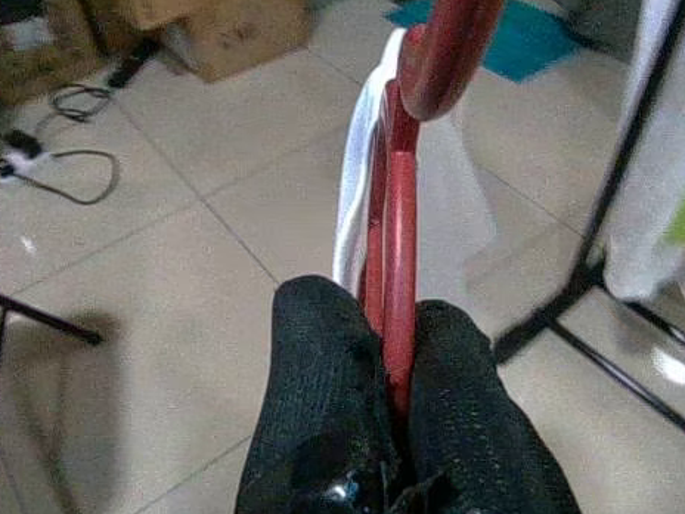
**Question:** Estimate the camera's range to the spot at (669, 364).
1) 2.140 m
2) 0.974 m
**Answer:** 2) 0.974 m

**Question:** Need depth of the spot at (561, 318) from the camera.
1) 1.048 m
2) 0.740 m
3) 0.522 m
4) 1.485 m
**Answer:** 1) 1.048 m

**Question:** Which has the larger depth value, the spot at (681, 434) or the spot at (467, 74)?
1) the spot at (467, 74)
2) the spot at (681, 434)
**Answer:** 2) the spot at (681, 434)

